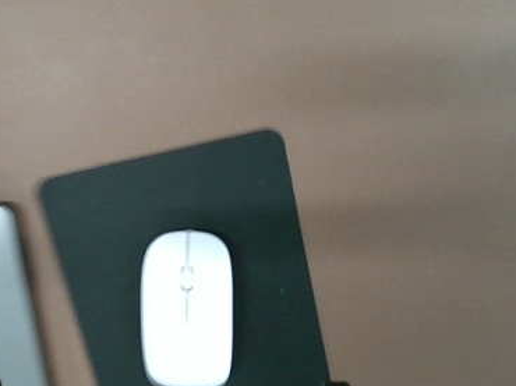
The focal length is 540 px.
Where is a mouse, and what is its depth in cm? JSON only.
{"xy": [187, 329], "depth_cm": 34.6}
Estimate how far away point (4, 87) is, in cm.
33.7
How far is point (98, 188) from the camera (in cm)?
34.8
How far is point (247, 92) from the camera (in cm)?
32.8
